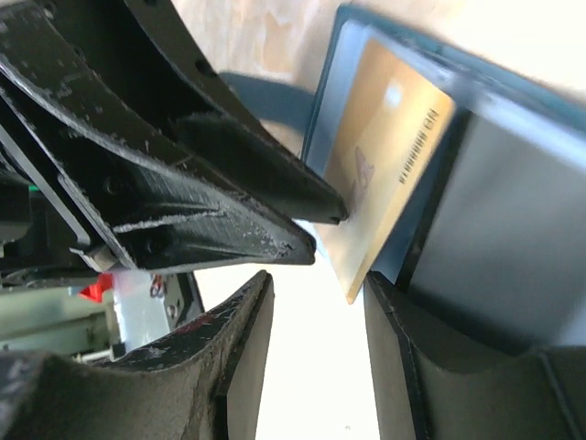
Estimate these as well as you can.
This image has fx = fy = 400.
**Question:** distance between the surface at (x=159, y=270) and the surface at (x=137, y=169)? Tell me briefly.
**Answer:** approx 4.3 centimeters

**Question:** Which of the two, the surface at (x=462, y=297) or the surface at (x=312, y=181), is further from the camera? Answer in a sentence.
**Answer:** The surface at (x=312, y=181) is the more distant one.

**Question:** How much distance lies between the surface at (x=462, y=297) and the surface at (x=417, y=291), point to point? Tell me briefly.
**Answer:** Around 2.0 centimeters, point to point.

